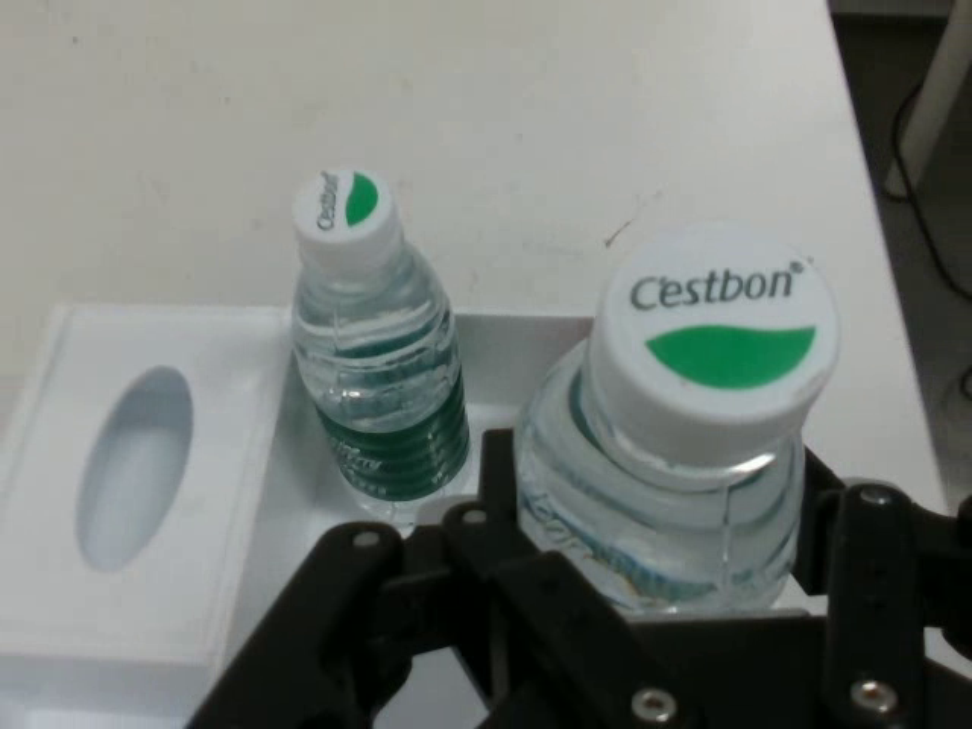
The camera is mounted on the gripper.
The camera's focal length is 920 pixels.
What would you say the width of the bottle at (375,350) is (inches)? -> 2.3in
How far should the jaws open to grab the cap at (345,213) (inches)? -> 1.2in
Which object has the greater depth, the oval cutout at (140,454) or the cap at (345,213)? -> the oval cutout
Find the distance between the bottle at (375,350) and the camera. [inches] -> 12.2in
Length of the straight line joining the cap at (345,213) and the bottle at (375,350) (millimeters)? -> 53mm
